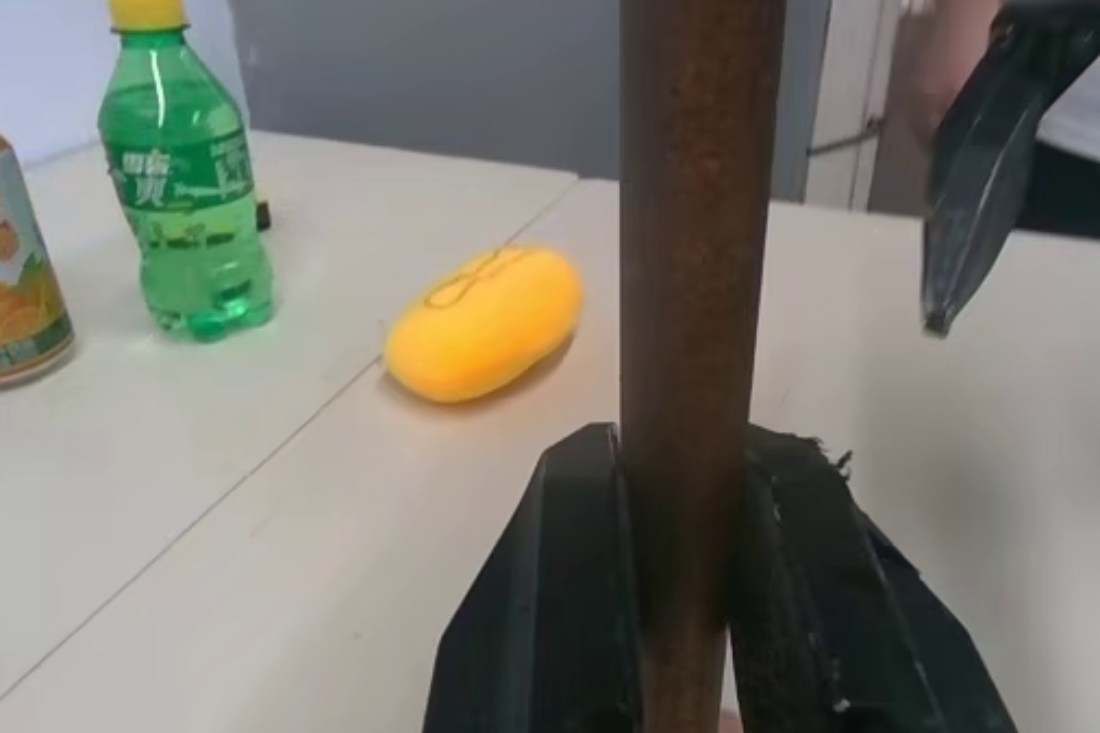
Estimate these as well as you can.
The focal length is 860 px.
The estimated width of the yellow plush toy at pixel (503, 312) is 5 centimetres.
